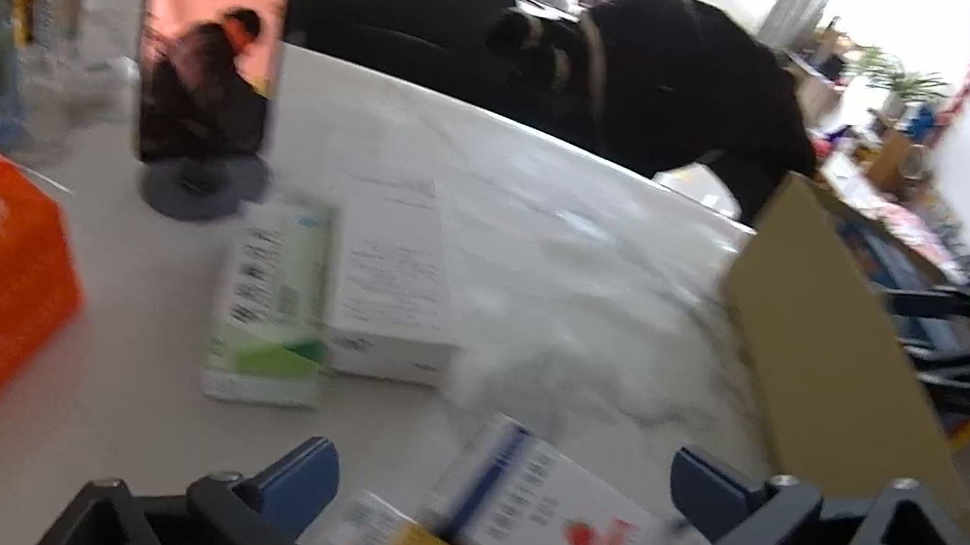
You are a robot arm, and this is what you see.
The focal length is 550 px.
### Planning a pinch grasp: is the white box at [389, 287] narrower than the 0.02 m finger gap? Reply YES or NO.
NO.

